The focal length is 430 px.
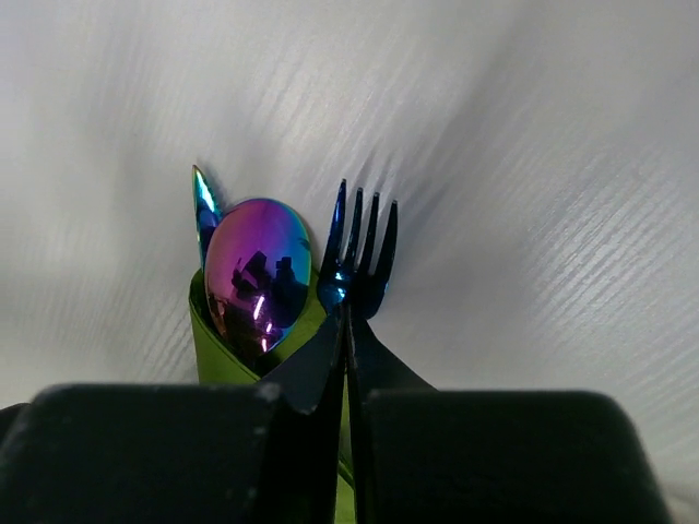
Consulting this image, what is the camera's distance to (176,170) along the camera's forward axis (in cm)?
15.2

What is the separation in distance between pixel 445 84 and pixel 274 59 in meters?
0.051

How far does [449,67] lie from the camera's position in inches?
4.47

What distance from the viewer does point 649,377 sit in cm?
12.8

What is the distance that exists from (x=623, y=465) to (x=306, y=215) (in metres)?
0.122

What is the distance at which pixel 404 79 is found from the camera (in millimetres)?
118

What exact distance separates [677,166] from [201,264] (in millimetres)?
152

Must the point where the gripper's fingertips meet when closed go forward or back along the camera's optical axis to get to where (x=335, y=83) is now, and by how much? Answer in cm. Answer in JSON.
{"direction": "back", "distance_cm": 2.5}

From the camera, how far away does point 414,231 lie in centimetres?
13.4

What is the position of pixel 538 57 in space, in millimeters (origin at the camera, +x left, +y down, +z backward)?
(-47, -51, -107)

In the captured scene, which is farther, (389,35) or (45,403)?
(389,35)

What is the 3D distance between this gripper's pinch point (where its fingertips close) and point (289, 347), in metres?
0.030

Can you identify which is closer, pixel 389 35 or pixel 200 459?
pixel 200 459

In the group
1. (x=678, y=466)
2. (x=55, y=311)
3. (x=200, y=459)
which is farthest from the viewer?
(x=55, y=311)

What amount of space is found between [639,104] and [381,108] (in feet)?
0.213

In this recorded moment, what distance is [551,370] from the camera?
0.449ft

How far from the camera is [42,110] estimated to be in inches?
6.36

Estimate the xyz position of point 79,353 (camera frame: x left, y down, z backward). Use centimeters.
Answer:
(13.6, 4.6, -21.1)

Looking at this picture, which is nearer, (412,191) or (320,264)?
(412,191)

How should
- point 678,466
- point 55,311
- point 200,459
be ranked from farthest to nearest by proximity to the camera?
point 55,311 > point 678,466 > point 200,459

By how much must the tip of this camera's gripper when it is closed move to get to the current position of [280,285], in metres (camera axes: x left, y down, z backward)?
(0.022, -0.010, 0.000)

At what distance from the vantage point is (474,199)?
124 millimetres

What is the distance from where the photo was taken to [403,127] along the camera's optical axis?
0.404ft

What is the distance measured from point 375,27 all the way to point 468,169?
1.83 inches

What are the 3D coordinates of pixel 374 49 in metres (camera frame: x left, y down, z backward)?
(-0.006, -0.059, -0.118)

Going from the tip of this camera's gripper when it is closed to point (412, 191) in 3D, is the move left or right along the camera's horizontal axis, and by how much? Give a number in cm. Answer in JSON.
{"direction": "right", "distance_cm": 2.1}

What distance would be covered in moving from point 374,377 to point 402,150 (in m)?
0.070
